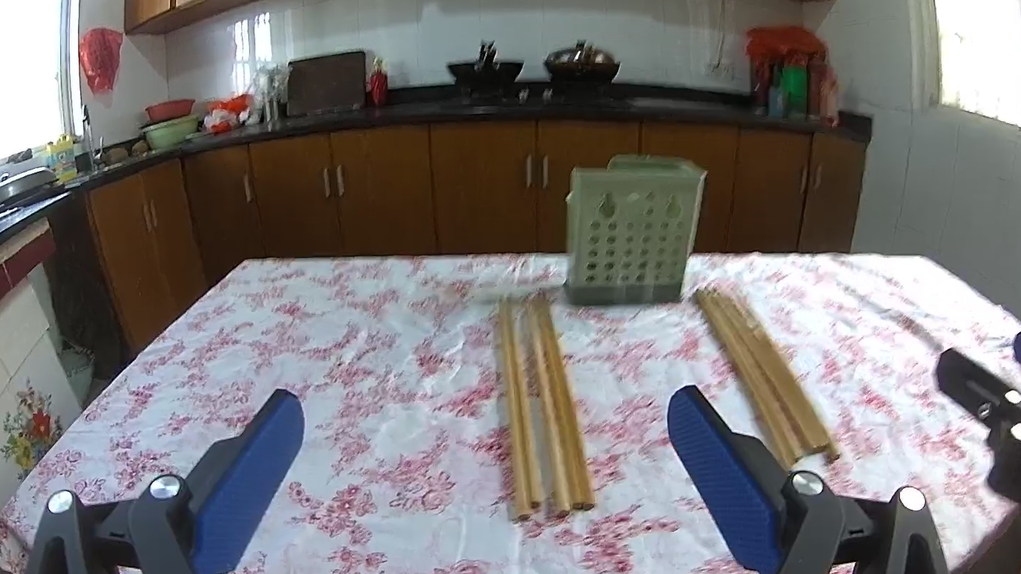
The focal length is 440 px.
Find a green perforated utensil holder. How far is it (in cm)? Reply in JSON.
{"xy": [632, 213], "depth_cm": 40.6}
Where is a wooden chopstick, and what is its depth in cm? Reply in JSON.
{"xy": [568, 419], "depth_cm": 29.4}
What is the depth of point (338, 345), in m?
0.392
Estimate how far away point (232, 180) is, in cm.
158.8
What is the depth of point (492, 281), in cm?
51.0
